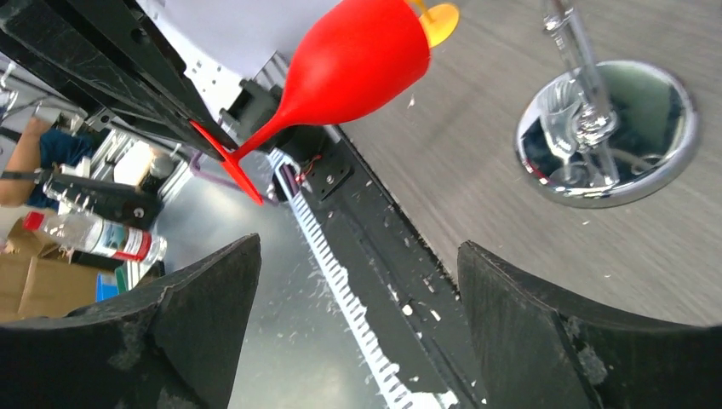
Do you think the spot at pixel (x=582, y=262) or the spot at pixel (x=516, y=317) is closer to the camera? The spot at pixel (x=516, y=317).
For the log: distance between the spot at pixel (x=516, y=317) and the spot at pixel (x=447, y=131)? 15.2 in.
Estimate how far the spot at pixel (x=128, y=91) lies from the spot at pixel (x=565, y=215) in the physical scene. 14.2 in.
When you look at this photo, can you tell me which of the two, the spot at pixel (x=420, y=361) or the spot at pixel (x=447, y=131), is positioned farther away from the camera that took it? The spot at pixel (x=447, y=131).
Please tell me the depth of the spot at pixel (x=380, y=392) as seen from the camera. 15.4 in.
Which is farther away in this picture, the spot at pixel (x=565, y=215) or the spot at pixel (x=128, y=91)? The spot at pixel (x=565, y=215).
